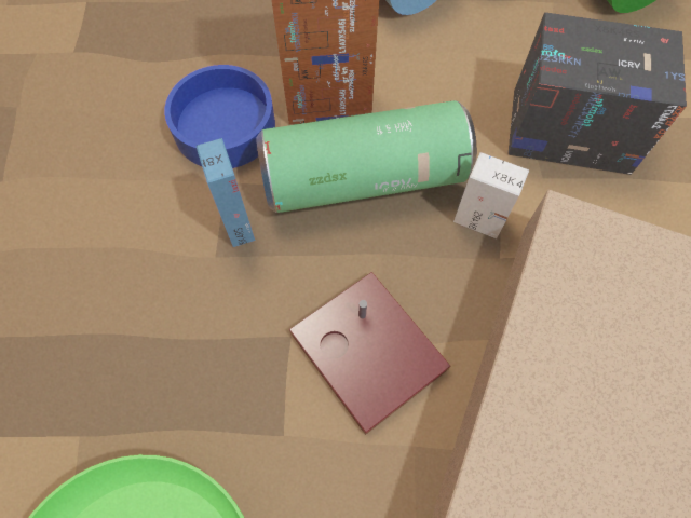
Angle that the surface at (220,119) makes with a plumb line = 90°
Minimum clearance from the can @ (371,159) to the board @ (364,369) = 48 millimeters
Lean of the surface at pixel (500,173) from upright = 90°
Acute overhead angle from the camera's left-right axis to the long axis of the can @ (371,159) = 11°
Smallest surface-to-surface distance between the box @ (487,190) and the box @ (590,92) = 47 millimeters
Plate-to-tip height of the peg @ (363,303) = 20 millimeters
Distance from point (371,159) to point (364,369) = 125 millimeters
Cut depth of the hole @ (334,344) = 5 millimeters
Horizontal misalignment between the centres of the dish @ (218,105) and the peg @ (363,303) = 176 millimeters
